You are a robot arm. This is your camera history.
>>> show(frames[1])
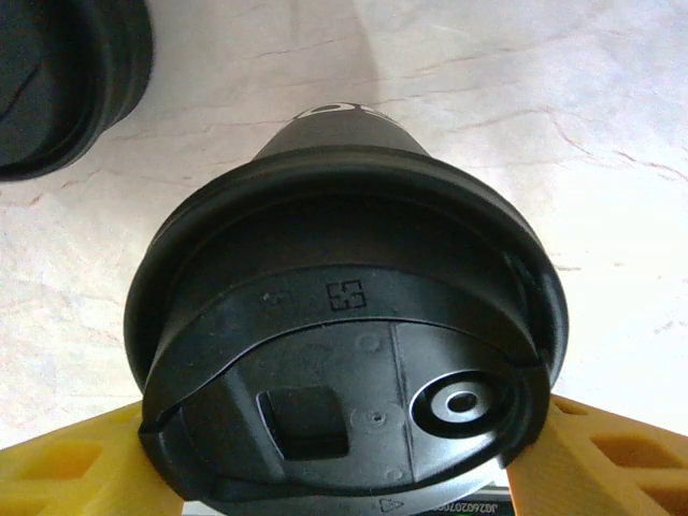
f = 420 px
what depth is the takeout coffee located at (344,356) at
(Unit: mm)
I'd say 63 millimetres.
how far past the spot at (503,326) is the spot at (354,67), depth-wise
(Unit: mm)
Depth difference is 107 millimetres.
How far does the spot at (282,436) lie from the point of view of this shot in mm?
Around 74 millimetres.
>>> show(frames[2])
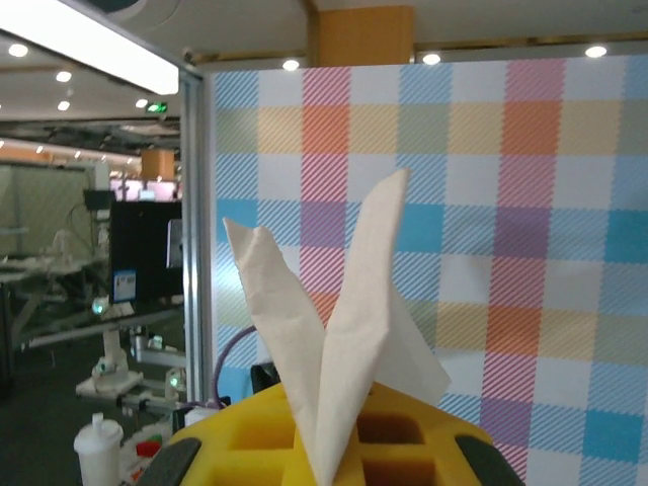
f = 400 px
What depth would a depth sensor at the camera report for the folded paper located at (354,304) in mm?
Roughly 78 millimetres from the viewpoint.
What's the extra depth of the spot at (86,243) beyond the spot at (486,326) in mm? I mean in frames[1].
Close to 166 millimetres.
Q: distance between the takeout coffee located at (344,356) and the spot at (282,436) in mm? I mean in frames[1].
About 23 millimetres, straight-line.
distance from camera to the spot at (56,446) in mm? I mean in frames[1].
Depth: 70 millimetres.
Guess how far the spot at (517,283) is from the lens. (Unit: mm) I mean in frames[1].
73 millimetres or so.
